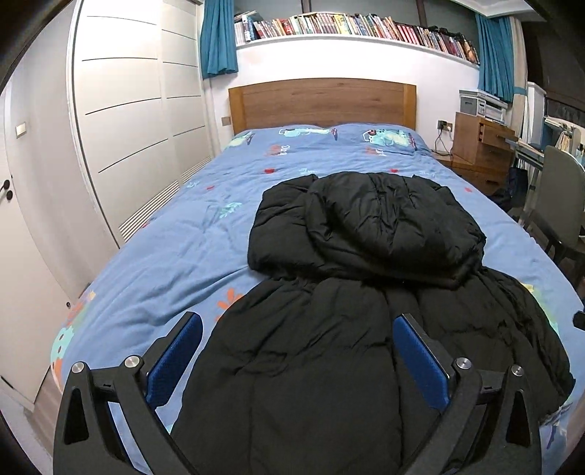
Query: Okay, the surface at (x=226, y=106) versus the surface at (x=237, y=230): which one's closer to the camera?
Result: The surface at (x=237, y=230)
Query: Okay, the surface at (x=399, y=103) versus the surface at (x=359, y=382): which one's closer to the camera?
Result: The surface at (x=359, y=382)
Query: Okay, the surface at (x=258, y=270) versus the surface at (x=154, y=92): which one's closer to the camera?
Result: The surface at (x=258, y=270)
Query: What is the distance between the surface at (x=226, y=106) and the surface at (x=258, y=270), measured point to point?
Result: Roughly 1884 millimetres
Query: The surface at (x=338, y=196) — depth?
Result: Roughly 378 millimetres
